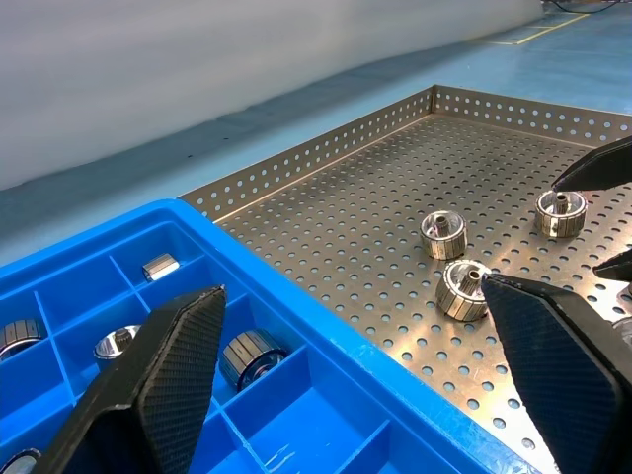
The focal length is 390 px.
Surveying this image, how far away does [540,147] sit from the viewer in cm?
44.1

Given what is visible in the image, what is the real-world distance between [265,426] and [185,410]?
15.0 centimetres

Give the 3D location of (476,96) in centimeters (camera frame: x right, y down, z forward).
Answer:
(22.2, -19.7, 53.2)

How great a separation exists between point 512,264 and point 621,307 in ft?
0.235

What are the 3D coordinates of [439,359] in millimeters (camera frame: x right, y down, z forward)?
(75, 73, 235)

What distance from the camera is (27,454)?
18.6 centimetres

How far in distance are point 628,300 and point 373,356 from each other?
19.2 centimetres

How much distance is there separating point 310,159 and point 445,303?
0.256 metres

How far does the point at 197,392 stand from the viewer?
0.081 metres

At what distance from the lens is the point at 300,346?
0.220 metres

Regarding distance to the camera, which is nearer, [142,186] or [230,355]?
[230,355]

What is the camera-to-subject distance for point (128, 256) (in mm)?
307

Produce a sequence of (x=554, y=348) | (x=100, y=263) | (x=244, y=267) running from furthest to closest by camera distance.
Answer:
1. (x=100, y=263)
2. (x=244, y=267)
3. (x=554, y=348)

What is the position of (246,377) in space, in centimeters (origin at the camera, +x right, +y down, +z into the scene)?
(-3.8, 7.6, 21.5)

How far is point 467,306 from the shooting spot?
25.1cm

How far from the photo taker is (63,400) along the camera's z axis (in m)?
0.237

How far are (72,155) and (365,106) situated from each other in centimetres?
45.5

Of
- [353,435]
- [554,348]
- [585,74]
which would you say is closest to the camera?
[554,348]

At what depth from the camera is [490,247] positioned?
1.031 feet

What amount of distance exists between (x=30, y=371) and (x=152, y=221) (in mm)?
134

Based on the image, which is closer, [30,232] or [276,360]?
[276,360]

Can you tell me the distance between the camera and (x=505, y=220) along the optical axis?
340 mm

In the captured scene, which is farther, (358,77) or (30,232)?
(358,77)
